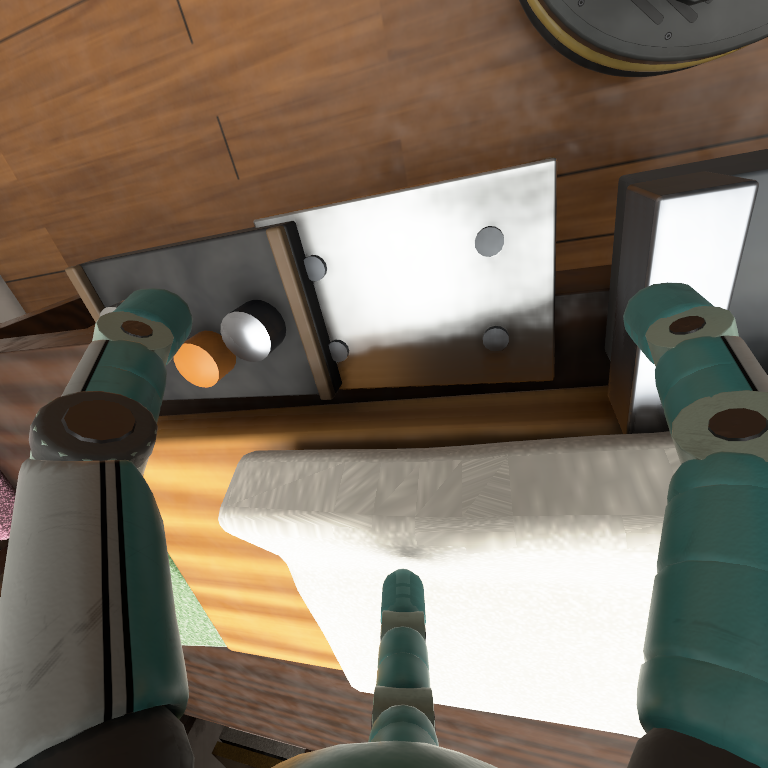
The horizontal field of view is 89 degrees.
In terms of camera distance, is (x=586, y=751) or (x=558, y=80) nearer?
(x=586, y=751)

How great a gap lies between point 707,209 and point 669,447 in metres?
0.085

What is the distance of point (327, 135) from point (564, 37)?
522 mm

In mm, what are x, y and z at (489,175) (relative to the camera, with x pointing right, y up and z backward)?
(55, 109, -205)

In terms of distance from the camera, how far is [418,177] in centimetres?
92.4

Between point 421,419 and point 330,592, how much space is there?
0.130m

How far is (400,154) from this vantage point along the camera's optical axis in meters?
0.909

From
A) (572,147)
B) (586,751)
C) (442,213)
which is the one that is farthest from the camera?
(572,147)

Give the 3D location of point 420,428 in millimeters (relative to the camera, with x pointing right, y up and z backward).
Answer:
(23, -28, -250)

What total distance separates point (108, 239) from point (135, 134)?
1.157 ft

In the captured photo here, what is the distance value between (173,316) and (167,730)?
9.1 cm

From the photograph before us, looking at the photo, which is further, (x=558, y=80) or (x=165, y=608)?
(x=558, y=80)

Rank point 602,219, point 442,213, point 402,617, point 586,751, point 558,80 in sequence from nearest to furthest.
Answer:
point 402,617 → point 442,213 → point 586,751 → point 558,80 → point 602,219

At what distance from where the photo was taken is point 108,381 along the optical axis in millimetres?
77

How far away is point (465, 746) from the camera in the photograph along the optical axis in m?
0.643

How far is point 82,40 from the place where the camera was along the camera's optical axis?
3.119 feet

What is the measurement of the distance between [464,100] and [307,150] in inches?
14.96

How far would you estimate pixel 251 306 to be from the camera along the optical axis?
0.830 feet

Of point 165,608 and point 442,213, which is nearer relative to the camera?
point 165,608

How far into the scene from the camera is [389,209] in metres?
0.226

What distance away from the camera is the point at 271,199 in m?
1.038

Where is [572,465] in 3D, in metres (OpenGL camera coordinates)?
(0.077, -0.033, -0.161)

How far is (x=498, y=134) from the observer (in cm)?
84.3
